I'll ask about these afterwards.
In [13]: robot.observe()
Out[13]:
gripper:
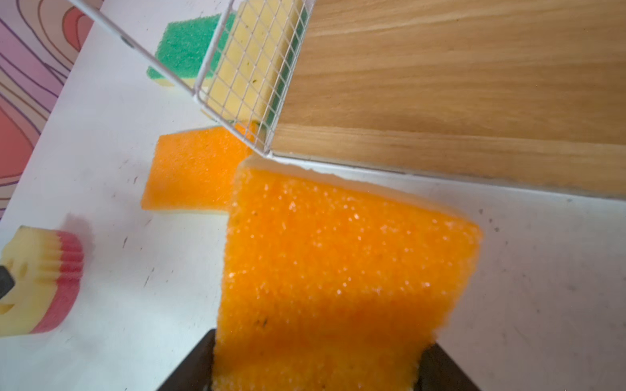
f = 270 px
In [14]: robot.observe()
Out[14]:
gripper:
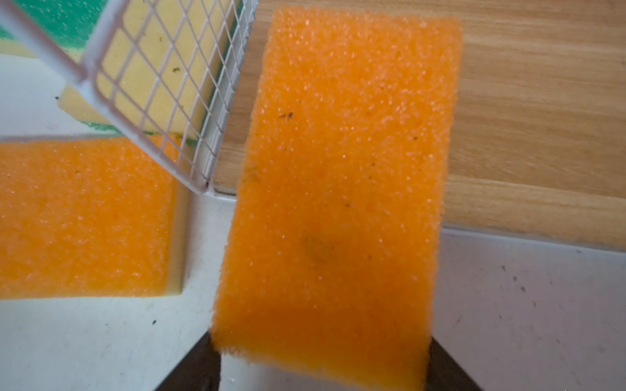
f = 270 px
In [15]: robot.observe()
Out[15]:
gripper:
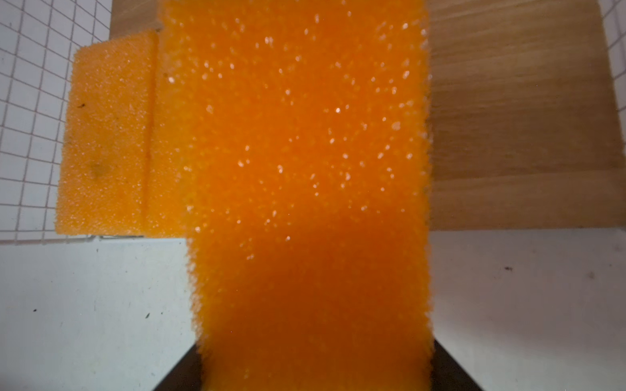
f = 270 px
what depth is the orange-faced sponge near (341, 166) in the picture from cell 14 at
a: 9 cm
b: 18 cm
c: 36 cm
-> a
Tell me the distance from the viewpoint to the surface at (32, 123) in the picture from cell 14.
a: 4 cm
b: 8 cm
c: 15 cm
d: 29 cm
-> c
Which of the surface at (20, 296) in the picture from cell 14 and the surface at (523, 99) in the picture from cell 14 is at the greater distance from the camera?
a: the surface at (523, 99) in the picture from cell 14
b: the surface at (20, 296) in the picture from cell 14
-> a
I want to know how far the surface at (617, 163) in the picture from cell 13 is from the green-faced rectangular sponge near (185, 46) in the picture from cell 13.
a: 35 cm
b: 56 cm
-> a
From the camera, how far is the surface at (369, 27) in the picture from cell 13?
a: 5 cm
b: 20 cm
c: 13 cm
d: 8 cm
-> b
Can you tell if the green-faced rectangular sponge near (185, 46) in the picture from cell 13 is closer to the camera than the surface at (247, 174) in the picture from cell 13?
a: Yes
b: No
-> b
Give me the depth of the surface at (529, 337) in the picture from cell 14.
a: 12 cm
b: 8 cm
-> a
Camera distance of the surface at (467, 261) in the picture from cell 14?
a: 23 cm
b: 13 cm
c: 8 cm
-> b
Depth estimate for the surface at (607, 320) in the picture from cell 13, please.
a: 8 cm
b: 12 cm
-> b
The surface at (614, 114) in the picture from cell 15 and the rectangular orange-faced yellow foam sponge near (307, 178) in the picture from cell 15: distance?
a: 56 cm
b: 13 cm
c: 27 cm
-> b
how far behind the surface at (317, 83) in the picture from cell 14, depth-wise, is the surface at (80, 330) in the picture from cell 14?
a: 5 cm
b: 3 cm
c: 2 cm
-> b
